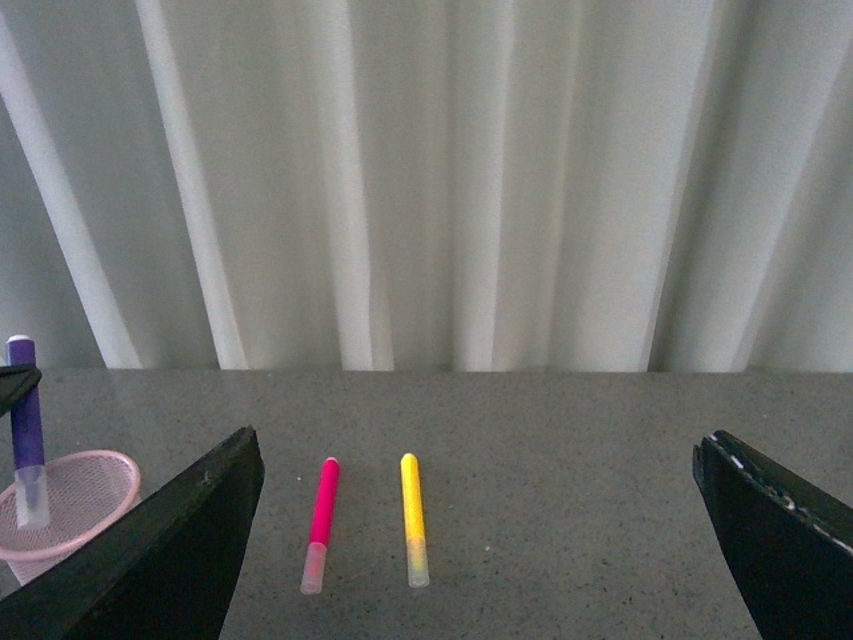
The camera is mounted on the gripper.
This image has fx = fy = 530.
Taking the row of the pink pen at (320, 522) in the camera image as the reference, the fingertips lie above it.
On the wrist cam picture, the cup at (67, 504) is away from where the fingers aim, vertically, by 22.9 cm down.
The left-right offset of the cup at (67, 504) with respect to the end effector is 26.6 cm left.
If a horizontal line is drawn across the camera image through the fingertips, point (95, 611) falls below it.
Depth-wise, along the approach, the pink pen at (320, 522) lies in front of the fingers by 22.5 cm.
